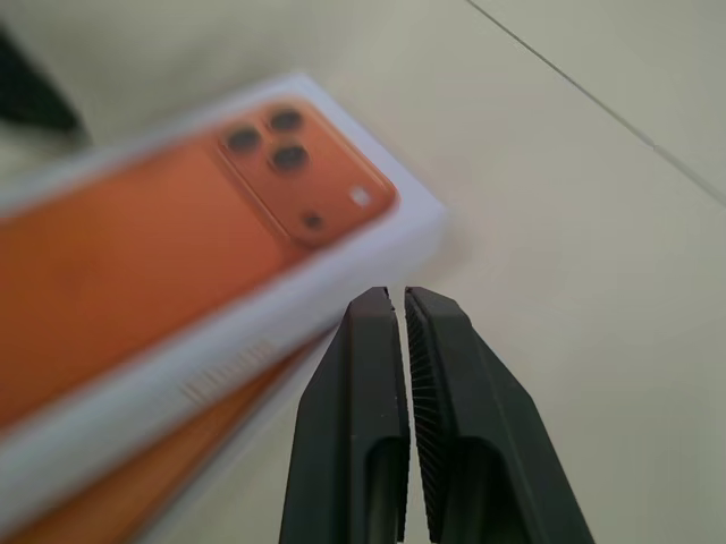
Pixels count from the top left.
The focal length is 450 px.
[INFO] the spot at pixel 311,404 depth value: 2.6 inches
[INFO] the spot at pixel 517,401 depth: 2.5 inches
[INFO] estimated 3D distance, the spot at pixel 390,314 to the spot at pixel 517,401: 1.0 inches
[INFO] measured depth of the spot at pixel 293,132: 7.2 inches
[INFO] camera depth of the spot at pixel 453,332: 2.9 inches
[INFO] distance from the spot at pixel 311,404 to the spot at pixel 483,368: 1.0 inches
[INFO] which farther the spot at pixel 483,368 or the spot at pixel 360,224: The spot at pixel 360,224
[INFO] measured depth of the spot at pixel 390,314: 3.2 inches
